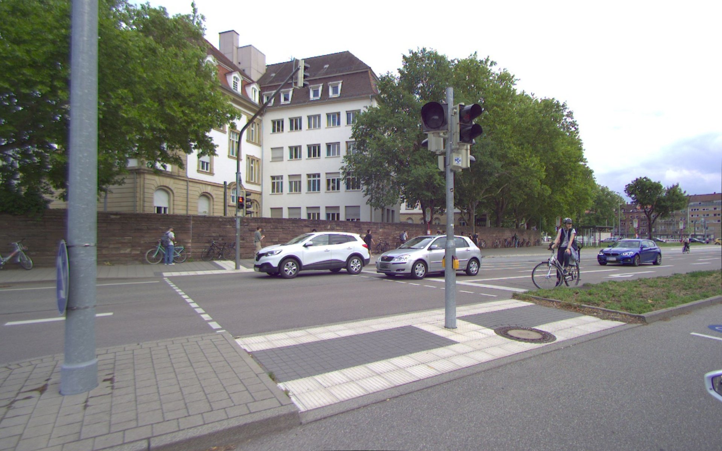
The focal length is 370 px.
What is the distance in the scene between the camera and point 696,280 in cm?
989

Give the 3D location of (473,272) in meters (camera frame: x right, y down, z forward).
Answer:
(3.93, 1.54, 13.27)

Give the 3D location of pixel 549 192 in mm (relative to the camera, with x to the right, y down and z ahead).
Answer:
(18147, -3304, 36196)

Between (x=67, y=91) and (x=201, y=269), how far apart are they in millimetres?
13310

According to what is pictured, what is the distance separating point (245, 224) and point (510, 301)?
16.5 m

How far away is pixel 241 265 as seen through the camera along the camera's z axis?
16569mm

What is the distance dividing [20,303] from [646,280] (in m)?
14.4

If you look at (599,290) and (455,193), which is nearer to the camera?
(599,290)

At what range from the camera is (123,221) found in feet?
55.2

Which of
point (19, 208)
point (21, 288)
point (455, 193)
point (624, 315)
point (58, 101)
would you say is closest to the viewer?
point (58, 101)

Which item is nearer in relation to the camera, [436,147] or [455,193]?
[436,147]

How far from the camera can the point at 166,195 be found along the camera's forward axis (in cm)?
3096

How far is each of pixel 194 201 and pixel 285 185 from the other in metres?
10.4

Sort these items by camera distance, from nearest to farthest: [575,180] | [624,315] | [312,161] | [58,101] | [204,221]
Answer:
[58,101]
[624,315]
[204,221]
[312,161]
[575,180]

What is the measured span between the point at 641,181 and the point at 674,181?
4775mm

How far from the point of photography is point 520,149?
3187cm

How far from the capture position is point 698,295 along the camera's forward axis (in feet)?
24.5

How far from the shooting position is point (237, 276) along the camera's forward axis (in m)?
12.6

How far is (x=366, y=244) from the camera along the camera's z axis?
47.6 ft

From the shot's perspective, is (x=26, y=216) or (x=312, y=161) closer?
(x=26, y=216)

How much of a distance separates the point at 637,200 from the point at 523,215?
24.5 m

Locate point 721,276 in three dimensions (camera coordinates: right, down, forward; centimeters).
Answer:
(1058, 136, 1094)

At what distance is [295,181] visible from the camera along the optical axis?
42.4 meters
